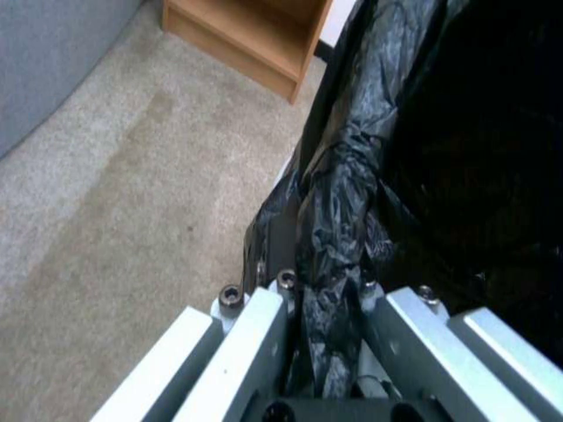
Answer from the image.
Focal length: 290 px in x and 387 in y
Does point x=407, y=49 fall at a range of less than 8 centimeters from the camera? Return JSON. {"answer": false}
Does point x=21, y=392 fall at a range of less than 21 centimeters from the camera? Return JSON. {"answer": false}
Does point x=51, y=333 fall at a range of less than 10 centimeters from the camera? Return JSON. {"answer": false}
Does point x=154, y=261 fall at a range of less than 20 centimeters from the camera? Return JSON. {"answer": false}
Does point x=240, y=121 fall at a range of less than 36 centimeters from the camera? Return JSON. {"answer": false}
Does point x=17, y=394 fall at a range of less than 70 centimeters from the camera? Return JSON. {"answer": true}
